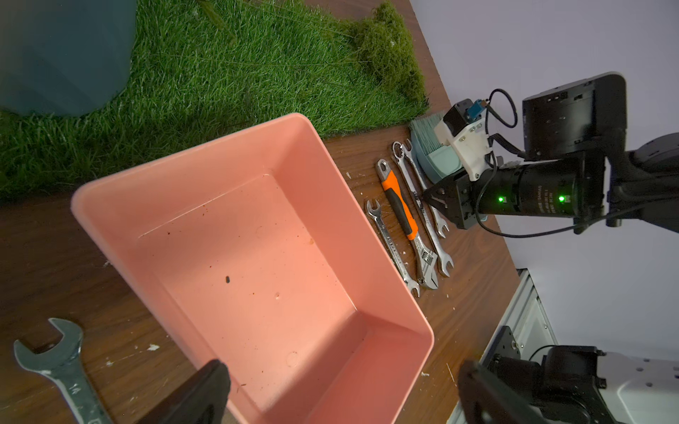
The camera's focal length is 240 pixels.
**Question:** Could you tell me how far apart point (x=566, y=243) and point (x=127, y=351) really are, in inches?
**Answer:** 31.2 in

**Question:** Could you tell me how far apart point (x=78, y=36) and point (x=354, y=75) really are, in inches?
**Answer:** 11.5 in

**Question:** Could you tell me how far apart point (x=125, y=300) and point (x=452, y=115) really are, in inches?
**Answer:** 15.3 in

